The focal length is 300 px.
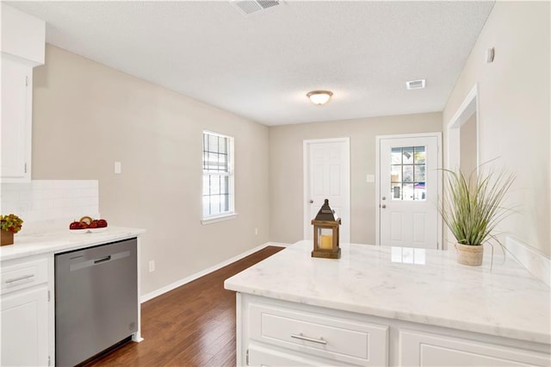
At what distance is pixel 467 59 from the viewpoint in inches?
106

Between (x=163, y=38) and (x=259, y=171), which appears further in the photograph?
(x=259, y=171)

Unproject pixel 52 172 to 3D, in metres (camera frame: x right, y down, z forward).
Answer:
(-1.81, -0.09, 2.45)

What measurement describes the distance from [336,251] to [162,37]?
2.05 metres

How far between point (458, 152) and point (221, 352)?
3.80 metres

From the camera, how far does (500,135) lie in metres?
1.82

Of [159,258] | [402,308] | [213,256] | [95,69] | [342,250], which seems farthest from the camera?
[213,256]

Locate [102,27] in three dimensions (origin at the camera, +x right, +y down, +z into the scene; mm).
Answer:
(-1249, -1130, 2182)

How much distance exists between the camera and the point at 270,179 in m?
6.02

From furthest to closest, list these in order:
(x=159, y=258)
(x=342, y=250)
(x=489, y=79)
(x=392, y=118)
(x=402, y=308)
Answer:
(x=392, y=118) > (x=159, y=258) > (x=489, y=79) > (x=342, y=250) > (x=402, y=308)

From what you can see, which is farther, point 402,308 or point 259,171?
point 259,171

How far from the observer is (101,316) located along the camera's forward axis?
7.04 ft

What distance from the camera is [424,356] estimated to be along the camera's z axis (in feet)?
3.10

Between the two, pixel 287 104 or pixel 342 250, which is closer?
pixel 342 250

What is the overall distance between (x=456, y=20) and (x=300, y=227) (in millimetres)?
4217

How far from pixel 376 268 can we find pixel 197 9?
1902 millimetres

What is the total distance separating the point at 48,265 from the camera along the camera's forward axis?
6.06ft

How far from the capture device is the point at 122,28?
2.20 metres

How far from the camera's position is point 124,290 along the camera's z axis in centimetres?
233

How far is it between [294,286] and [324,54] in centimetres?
216

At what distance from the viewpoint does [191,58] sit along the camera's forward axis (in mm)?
2713

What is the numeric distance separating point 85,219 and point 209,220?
1.90 metres

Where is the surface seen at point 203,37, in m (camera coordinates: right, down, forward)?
(-0.56, -1.13, 2.33)
